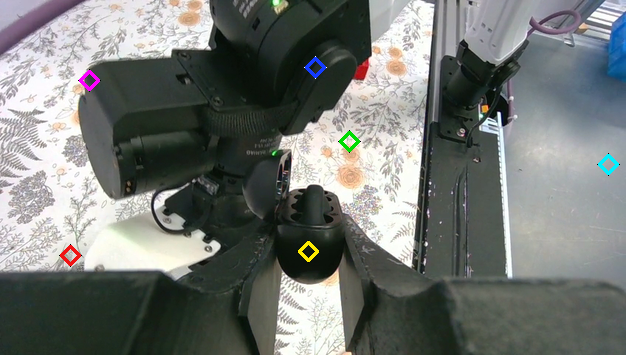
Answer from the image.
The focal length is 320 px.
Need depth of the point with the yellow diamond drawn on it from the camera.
Roughly 10.2 cm

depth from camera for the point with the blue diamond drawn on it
Roughly 15.7 cm

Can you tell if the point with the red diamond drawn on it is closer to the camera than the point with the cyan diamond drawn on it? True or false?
True

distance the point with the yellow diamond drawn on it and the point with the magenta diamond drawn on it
Roughly 12.7 cm

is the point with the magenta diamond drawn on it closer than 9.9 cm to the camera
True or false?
False

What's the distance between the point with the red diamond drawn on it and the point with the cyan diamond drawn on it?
Roughly 85.1 cm

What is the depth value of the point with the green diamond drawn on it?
Roughly 51.7 cm

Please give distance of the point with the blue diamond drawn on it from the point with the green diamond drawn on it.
Roughly 36.4 cm

